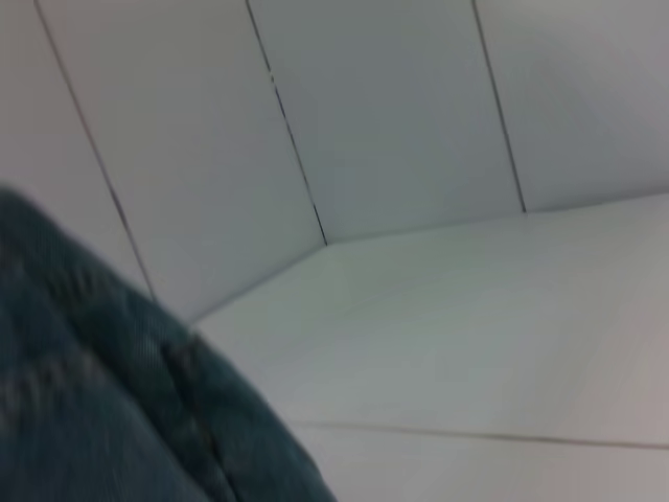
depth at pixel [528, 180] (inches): 33.9
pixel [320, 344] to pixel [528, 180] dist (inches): 15.4
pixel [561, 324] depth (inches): 21.0
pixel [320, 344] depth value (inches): 25.9
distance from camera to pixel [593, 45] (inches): 29.7
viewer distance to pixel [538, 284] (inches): 25.0
